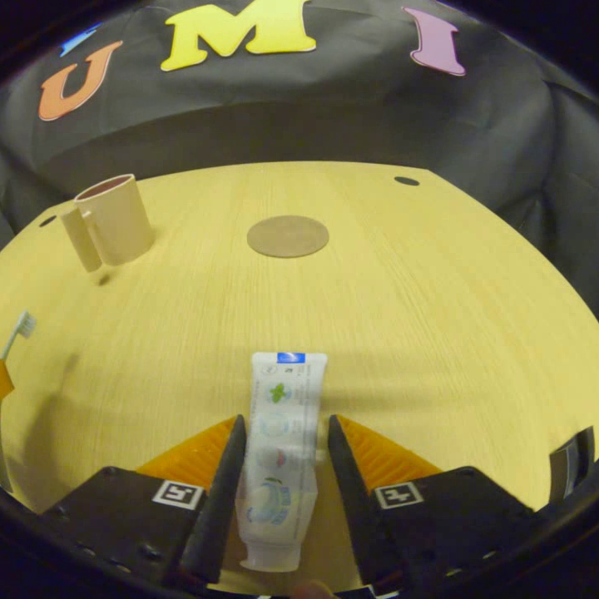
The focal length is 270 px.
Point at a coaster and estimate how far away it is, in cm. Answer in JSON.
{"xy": [288, 236], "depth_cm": 29.7}
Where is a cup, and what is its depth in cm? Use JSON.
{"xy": [113, 220], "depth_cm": 24.2}
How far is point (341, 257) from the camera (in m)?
0.27
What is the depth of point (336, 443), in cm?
11.6
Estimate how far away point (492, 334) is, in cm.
19.3
